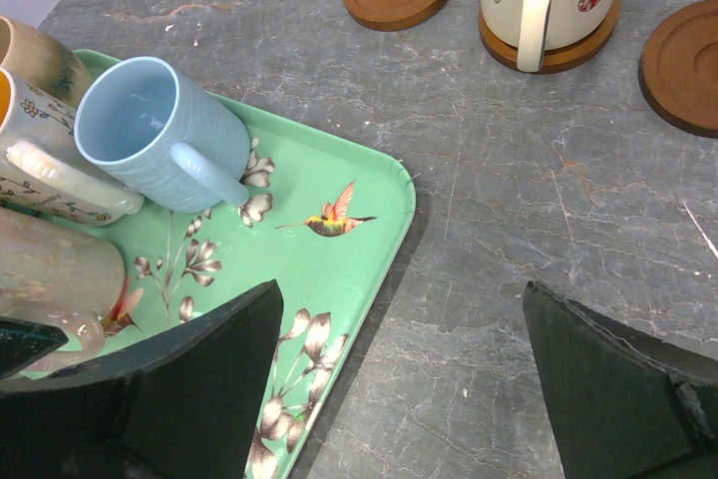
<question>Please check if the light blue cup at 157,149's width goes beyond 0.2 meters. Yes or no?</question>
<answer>No</answer>
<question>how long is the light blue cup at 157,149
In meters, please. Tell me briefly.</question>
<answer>Roughly 0.139 meters.</answer>
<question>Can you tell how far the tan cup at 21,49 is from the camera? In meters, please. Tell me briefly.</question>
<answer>The depth is 0.365 meters.</answer>
